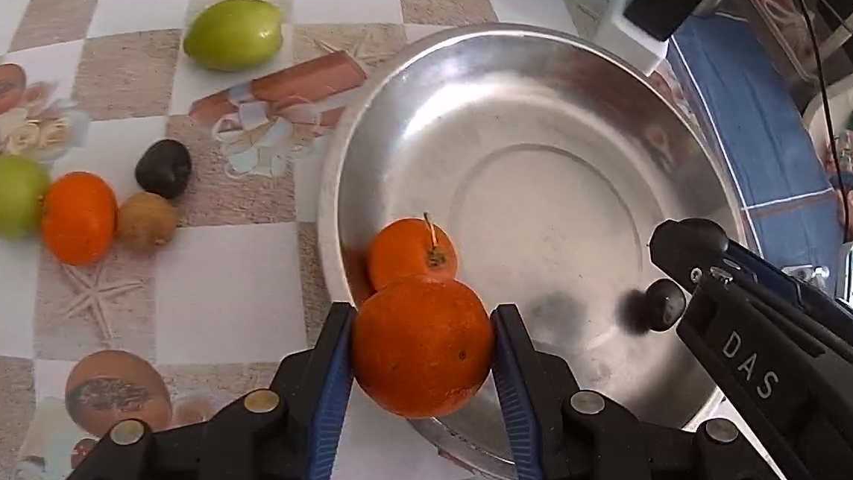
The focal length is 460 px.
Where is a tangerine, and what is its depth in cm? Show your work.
Pixel: (412, 247)
Opposite edges: (367, 258), (452, 244)
Apparent size = sqrt((452 - 367)^2 + (258 - 244)^2) = 86 px
True size ≈ 3.4 cm
Distance = focal length * true size / apparent size = 460 * 3.4 / 86 = 18.2 cm
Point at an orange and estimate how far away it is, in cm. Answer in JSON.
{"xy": [420, 334], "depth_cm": 9.6}
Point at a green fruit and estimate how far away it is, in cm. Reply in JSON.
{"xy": [234, 34], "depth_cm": 19.9}
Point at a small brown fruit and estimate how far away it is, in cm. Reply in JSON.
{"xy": [148, 220], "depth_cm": 16.2}
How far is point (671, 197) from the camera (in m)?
0.249
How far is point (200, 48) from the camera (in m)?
0.201
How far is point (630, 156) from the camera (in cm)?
25.8
